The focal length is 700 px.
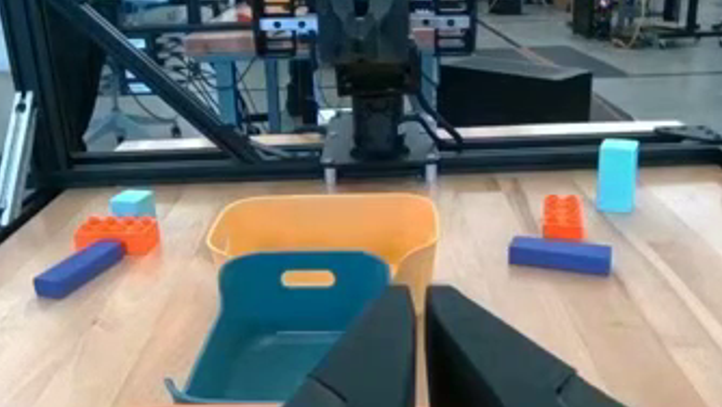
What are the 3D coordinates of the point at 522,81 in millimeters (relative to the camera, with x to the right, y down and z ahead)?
(594, -452, 2566)

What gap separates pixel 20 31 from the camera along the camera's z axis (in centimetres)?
70.4

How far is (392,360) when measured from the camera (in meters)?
0.078

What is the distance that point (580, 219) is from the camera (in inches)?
23.30

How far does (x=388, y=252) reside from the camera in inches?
20.91

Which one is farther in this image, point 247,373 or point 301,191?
point 301,191

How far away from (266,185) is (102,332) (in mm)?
305

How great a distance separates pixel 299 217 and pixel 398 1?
0.641 ft

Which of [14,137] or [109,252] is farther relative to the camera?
[14,137]

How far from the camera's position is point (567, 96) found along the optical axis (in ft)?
8.266

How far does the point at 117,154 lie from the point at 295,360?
0.476m

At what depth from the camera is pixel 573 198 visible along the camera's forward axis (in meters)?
0.633

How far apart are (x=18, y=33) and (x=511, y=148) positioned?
21.15 inches

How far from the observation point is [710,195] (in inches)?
25.95

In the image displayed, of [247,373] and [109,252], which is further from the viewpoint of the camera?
[109,252]

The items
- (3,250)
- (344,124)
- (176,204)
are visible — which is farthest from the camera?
(344,124)

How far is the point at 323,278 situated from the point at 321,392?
14.57 inches

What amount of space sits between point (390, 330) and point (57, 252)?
57.8 cm

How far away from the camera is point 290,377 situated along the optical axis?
15.99 inches

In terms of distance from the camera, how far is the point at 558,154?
2.453 feet

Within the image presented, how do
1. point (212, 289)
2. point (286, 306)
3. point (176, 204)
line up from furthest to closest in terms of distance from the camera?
point (176, 204), point (212, 289), point (286, 306)

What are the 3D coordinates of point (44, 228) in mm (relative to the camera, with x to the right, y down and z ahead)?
(-297, 23, 650)

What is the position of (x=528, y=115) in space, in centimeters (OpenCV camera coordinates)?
(62.0, -32.6, 257.9)
